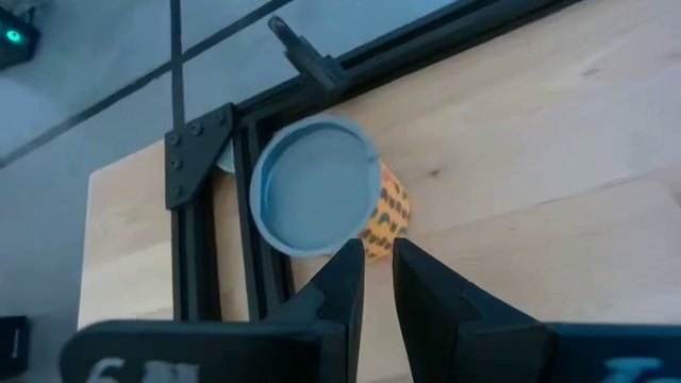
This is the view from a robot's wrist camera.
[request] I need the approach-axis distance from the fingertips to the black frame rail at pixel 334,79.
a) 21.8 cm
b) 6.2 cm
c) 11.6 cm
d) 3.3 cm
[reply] c
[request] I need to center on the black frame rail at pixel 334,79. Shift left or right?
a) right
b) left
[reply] b
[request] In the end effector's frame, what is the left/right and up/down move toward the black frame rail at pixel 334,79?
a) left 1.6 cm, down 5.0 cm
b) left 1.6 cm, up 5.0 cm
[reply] b
